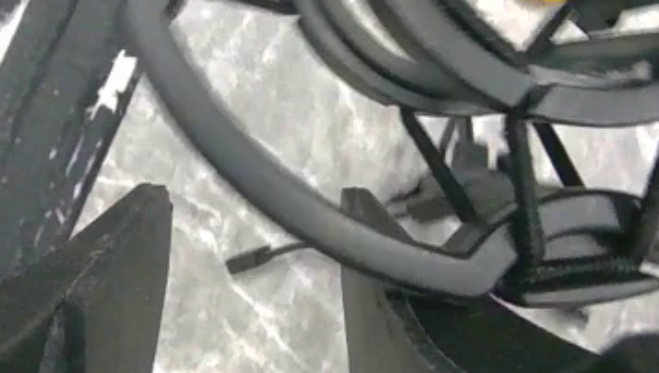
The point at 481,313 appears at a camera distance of 3.6 in.
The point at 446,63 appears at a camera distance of 3.6 in.
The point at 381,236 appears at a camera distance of 3.9 in.
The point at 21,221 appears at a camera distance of 15.1 in.
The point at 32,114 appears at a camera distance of 15.0 in.
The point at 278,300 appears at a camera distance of 15.9 in.
